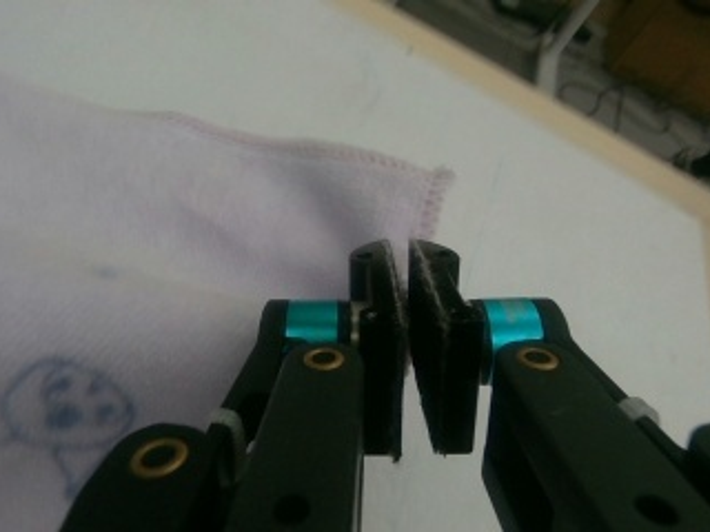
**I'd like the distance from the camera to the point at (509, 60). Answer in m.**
1.562 metres.

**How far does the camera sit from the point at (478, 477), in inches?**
5.8 inches.

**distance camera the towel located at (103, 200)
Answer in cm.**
15.2 centimetres.

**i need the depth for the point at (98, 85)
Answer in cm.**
17.4 centimetres.

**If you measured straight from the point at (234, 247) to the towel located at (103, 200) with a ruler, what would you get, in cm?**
4.3 centimetres.

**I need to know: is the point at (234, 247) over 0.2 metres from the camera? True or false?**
False.

